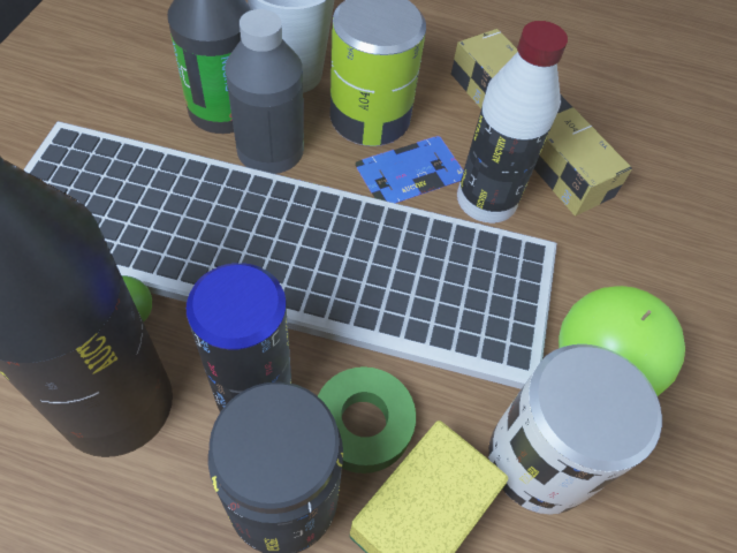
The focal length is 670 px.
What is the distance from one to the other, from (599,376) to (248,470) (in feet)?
0.652

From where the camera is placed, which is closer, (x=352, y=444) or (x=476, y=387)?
(x=352, y=444)

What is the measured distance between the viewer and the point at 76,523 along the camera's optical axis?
42.1 centimetres

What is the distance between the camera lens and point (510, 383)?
1.587 feet

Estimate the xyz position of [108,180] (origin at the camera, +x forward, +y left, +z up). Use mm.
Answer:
(541, 209, 77)

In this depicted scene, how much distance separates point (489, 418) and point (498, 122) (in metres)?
0.210

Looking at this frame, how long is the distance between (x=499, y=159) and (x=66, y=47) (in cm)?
43.1

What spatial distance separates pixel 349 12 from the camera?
1.733 ft

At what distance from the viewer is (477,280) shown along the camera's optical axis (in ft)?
1.693

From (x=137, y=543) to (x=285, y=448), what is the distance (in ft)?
0.508

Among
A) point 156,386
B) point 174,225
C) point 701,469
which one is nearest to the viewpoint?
point 156,386

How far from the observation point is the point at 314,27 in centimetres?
56.5

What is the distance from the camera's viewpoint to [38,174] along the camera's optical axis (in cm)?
54.0

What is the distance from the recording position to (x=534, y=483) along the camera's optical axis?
0.403 metres

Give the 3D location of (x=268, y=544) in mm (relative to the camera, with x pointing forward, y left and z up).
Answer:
(383, 57, -152)

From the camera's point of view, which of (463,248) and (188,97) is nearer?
(463,248)

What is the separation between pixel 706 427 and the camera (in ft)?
1.588

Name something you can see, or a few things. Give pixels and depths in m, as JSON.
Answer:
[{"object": "sponge", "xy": [430, 498], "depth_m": 0.405}, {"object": "card", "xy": [410, 171], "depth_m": 0.590}, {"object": "can", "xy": [240, 328], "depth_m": 0.351}, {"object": "keyboard", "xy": [316, 252], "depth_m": 0.519}]
